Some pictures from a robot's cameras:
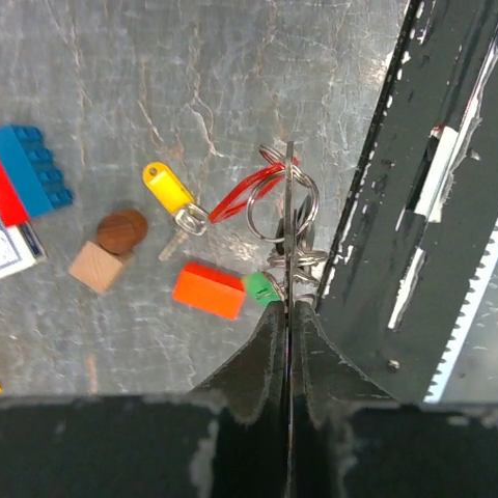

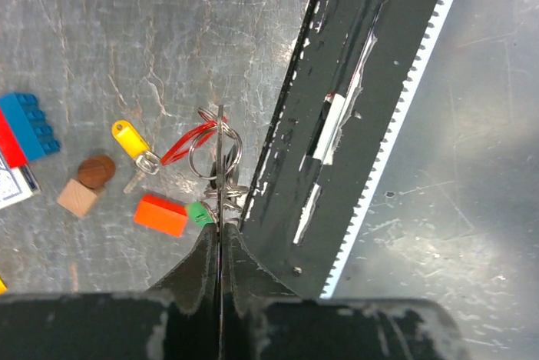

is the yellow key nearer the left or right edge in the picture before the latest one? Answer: Left
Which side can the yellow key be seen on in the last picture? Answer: Left
